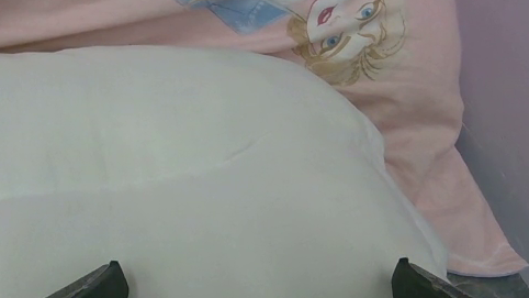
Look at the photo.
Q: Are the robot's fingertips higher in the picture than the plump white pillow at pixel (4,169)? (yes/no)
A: No
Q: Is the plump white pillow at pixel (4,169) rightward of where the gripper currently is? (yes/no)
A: No
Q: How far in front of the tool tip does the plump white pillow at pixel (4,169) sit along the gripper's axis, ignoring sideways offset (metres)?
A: Approximately 0.040 m
